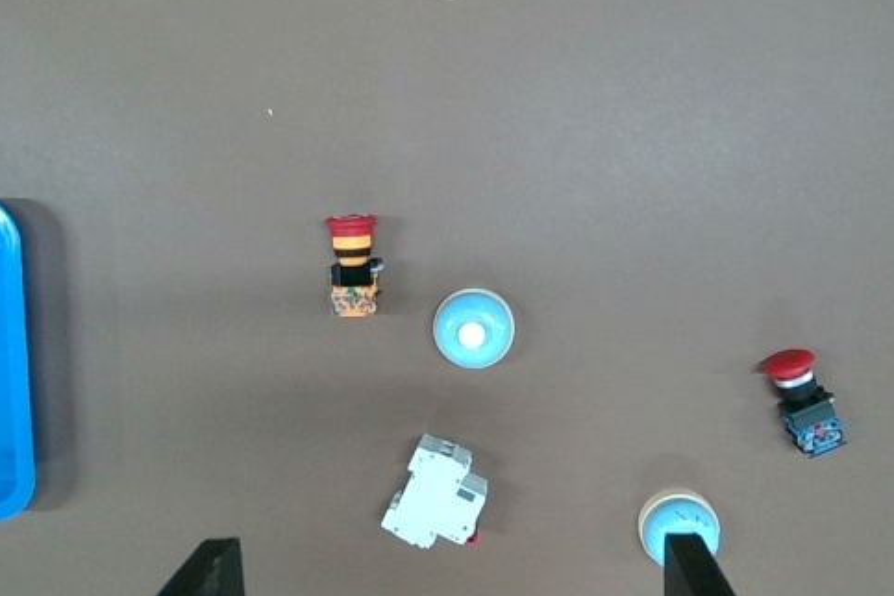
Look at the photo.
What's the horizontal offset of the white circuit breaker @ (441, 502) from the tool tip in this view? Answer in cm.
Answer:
left 3.1cm
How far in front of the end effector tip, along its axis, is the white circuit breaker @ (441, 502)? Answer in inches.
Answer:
15.0in
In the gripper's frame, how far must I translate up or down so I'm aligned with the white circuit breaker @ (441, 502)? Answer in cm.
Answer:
down 15.3cm
